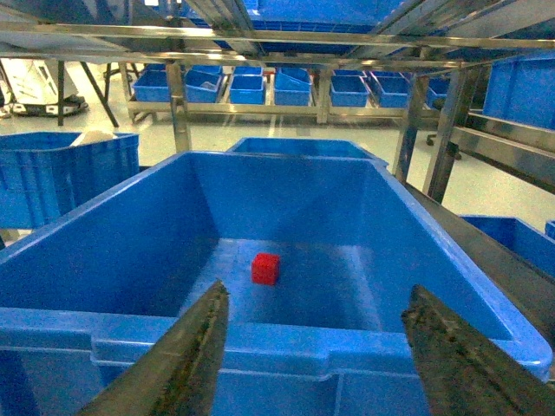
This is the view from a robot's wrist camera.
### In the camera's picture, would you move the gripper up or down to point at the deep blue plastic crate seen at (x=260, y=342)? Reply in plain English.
Go down to aim at the deep blue plastic crate seen at (x=260, y=342).

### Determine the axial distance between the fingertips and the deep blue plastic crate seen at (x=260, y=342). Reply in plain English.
Still 4.3 cm.

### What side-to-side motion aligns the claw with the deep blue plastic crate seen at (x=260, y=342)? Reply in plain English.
Maybe 2.2 cm to the left.

